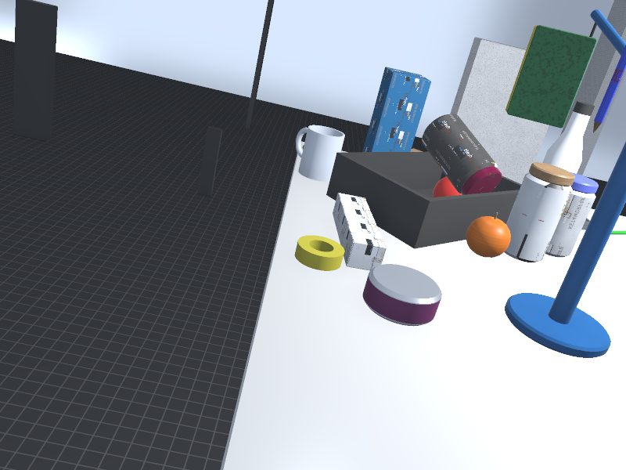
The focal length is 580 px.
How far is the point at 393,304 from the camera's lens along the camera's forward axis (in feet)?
2.033

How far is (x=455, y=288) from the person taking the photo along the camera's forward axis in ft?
2.449

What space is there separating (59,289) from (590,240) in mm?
1732

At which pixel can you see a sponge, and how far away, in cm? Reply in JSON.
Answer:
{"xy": [550, 75], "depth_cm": 69.4}

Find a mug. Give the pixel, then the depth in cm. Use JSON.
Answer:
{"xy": [318, 151], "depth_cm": 100.8}

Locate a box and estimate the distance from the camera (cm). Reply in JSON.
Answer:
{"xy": [357, 233], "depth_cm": 74.8}

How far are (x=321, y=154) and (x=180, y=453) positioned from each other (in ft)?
2.803

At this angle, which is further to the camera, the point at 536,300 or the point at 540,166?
the point at 540,166

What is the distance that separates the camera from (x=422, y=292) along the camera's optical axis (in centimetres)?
63.3

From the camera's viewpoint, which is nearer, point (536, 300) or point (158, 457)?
point (536, 300)

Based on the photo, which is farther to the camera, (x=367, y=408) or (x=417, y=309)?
(x=417, y=309)

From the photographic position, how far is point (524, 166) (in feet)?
8.639

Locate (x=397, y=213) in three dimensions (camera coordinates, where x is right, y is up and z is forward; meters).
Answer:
(0.124, 0.032, 0.856)

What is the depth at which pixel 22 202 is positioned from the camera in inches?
96.29

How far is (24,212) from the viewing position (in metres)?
2.367

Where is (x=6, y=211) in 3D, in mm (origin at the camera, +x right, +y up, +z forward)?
(-1241, 97, 2345)

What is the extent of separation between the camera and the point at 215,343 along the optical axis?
6.071 ft

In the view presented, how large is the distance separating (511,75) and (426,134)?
172.3cm

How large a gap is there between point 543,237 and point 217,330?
4.186ft

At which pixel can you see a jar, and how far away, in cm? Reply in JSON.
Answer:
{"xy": [461, 156], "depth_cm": 92.5}

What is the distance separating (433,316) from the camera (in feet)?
2.104
